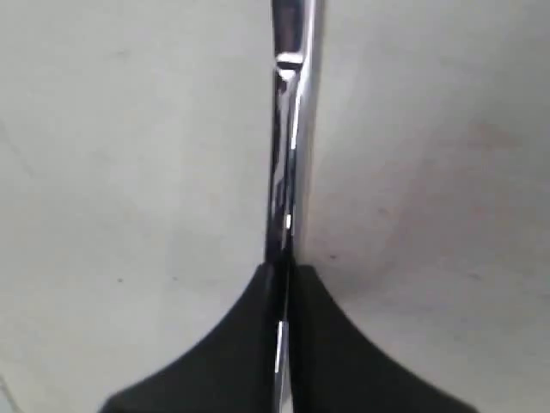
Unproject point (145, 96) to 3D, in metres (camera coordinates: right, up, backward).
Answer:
(-0.037, 0.026, -0.121)

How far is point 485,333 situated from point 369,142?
59 mm

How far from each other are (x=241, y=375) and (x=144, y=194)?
82 mm

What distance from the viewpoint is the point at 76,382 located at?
0.581 feet

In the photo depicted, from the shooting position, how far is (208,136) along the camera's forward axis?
119 mm

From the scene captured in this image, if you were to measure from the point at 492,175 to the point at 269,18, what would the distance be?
6.4 centimetres

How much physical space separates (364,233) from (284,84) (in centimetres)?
4.4

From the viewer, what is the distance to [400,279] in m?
0.115

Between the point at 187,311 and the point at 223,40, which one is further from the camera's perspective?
the point at 187,311

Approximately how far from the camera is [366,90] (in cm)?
10.1

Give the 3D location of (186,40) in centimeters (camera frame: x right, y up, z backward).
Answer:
(-2.3, 3.9, -11.2)

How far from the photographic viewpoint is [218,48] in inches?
4.31

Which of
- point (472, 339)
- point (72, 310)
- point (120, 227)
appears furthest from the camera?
point (72, 310)

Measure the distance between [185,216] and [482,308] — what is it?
8.7 centimetres

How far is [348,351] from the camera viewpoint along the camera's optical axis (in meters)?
0.075

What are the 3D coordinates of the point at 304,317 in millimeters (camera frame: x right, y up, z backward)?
(6, -26, -88)

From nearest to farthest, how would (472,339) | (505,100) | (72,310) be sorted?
(505,100), (472,339), (72,310)

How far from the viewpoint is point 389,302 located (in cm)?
11.8

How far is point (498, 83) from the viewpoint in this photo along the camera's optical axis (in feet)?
0.303

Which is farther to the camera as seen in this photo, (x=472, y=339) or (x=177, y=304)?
(x=177, y=304)

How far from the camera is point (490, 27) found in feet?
0.294

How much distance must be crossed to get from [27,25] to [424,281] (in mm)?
134

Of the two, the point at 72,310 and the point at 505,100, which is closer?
the point at 505,100
